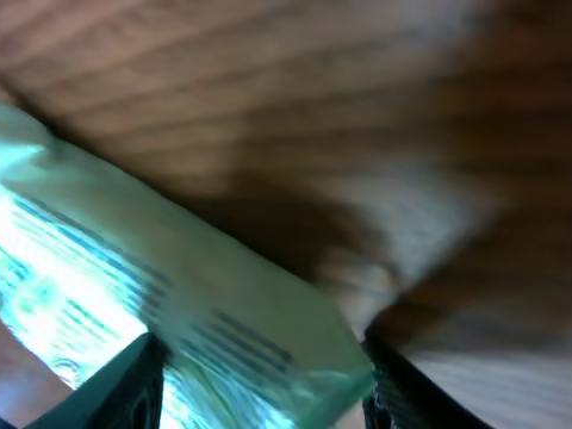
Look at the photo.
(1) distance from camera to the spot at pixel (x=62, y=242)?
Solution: ~0.094 m
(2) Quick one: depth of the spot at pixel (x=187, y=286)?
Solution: ~0.085 m
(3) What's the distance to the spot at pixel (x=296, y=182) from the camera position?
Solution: ~0.078 m
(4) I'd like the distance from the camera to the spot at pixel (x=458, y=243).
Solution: ~0.070 m
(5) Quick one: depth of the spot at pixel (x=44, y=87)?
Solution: ~0.093 m
